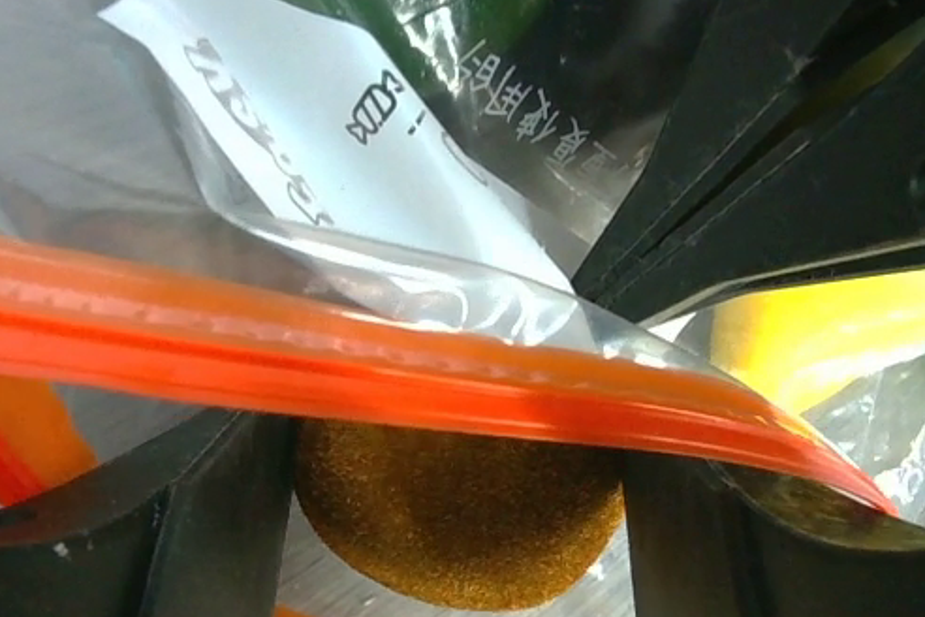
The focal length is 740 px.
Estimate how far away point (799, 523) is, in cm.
7.2
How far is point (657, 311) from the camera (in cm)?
11.8
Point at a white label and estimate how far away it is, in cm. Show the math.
Position in the image: (314, 115)
Edges: (270, 210), (409, 85)
Apparent size = √((409 - 270)² + (210 - 85)²) = 187 px
True size ≈ 2.5 cm
Depth = focal length · true size / apparent size = 740 · 2.5 / 187 = 9.9 cm
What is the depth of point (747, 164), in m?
0.094
